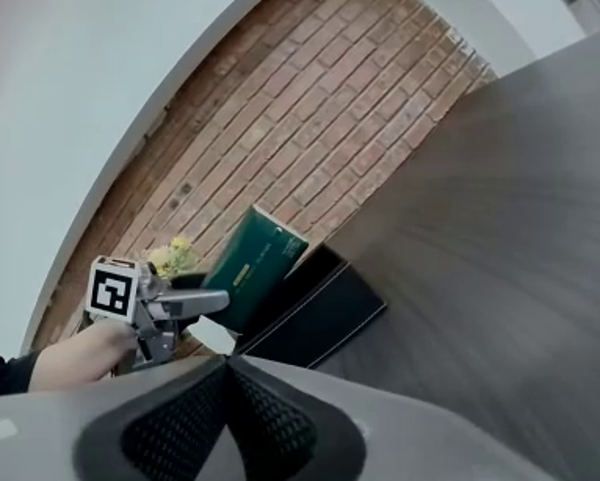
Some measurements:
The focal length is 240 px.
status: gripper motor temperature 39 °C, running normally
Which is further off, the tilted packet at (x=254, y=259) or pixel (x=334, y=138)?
Pixel (x=334, y=138).
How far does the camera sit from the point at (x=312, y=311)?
0.294 meters.
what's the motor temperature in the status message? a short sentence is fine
the gripper motor is at 39 °C.
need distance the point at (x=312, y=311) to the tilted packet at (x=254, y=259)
0.097 meters.
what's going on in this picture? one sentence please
a hand-held gripper with a square black-and-white marker on it is holding a green box-like item by an open black box on a grey surface, with a brick wall behind.
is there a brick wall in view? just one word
yes
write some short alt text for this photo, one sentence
a gripper holds a green item next to a black box in front of bricks.
